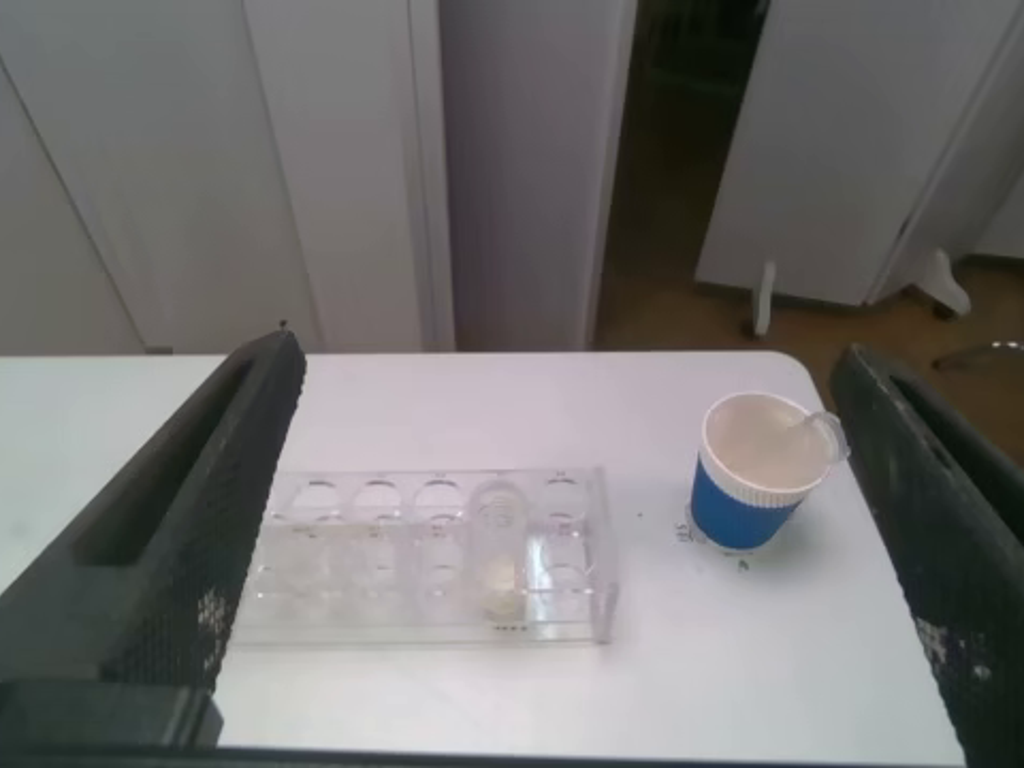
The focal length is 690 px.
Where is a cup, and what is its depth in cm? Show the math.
Location: (773, 449)
Edges: (695, 524), (801, 407)
Span in the image = sqrt((801 - 695)**2 + (524 - 407)**2) = 158 px
Real span ~ 9.9 cm
Depth = focal length * real span / span in the image = 690 * 9.9 / 158 = 43.2 cm
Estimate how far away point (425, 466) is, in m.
0.500
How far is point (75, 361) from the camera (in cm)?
56.4
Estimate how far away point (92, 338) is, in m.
1.466
